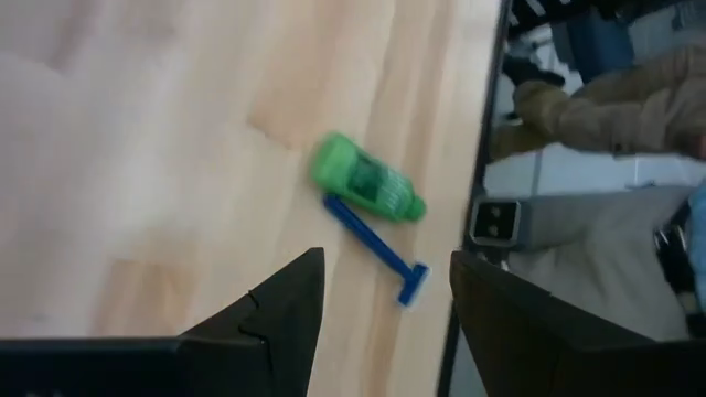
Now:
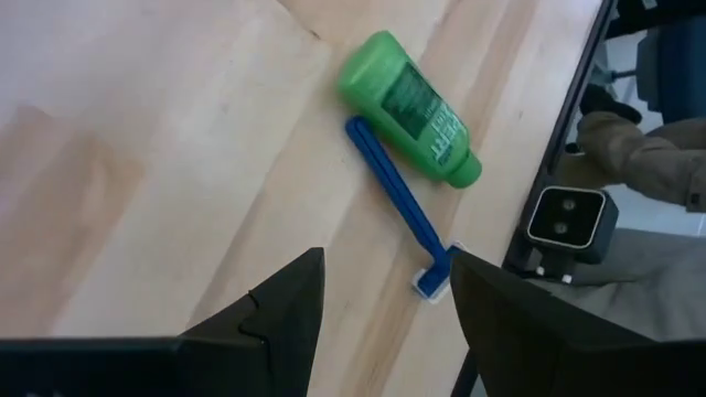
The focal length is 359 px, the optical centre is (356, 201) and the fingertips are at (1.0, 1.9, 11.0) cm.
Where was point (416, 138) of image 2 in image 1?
[374, 201]
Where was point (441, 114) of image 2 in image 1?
[388, 179]
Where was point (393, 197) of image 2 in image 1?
[365, 242]
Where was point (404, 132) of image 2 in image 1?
[365, 200]
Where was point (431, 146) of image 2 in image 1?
[386, 203]
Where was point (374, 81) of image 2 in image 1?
[338, 172]
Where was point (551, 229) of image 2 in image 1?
[487, 231]
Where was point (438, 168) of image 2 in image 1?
[394, 215]
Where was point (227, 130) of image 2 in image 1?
[243, 230]
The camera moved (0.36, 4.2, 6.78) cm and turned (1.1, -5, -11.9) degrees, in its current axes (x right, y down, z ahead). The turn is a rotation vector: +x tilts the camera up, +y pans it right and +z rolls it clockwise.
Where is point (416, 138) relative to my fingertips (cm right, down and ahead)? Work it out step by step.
Match in image 1: (374, 201)
Lens distortion: small
With the camera's turn undone = (374, 201) rotated by (-1.1, 5, 11.9) degrees = (404, 215)
Disparity in y = 215 - 138 = 77 px
Pixels from centre = 215 - 201 = 14 px
Depth = (focal length · move down - pixels from centre · move ahead) / disparity = (359 · 4.2 - 14 · 6.78) / 77 = (1507.8 - 94.92) / 77 = 1412.88 / 77 = 18.3 cm
Right of the camera = (x - centre x) · depth / focal length = (416 - 356) · 18.3 / 359 = 3.1 cm
Down from the camera = (y - centre y) · depth / focal length = (138 - 201) · 18.3 / 359 = -3.2 cm
Offset = (right, down, depth) - fingertips = (3.1, -3.2, 18.3) - (1.0, 1.9, 11.0) = (2.1, -5.1, 7.3) cm
Would closing now pinch that exact spot? no
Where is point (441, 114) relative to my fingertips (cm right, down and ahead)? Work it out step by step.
Match in image 1: (388, 179)
Lens distortion: small
With the camera's turn undone = (388, 179) rotated by (-1.1, 5, 11.9) degrees = (423, 196)
Disparity in y = 196 - 114 = 82 px
Pixels from centre = 196 - 201 = -5 px
Depth = (focal length · move down - pixels from centre · move ahead) / disparity = (359 · 4.2 - (-5) · 6.78) / 82 = (1507.8 - (-33.9)) / 82 = 1541.7 / 82 = 18.8 cm
Right of the camera = (x - centre x) · depth / focal length = (441 - 356) · 18.8 / 359 = 4.5 cm
Down from the camera = (y - centre y) · depth / focal length = (114 - 201) · 18.8 / 359 = -4.6 cm
Offset = (right, down, depth) - fingertips = (4.5, -4.6, 18.8) - (1.0, 1.9, 11.0) = (3.5, -6.5, 7.8) cm
Would closing now pinch that exact spot? no
